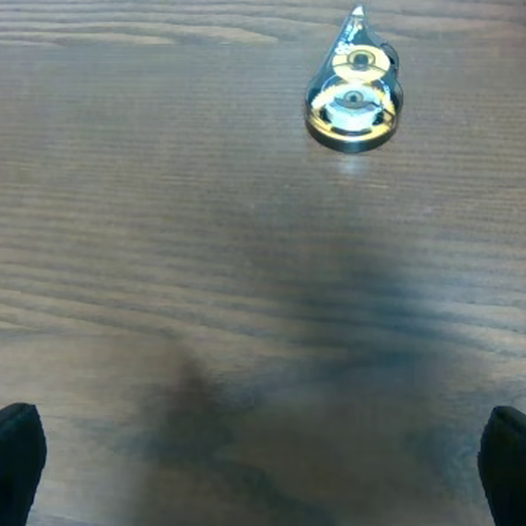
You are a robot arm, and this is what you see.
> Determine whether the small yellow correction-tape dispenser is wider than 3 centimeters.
Yes
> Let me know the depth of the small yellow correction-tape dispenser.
It's 22.7 centimeters away.
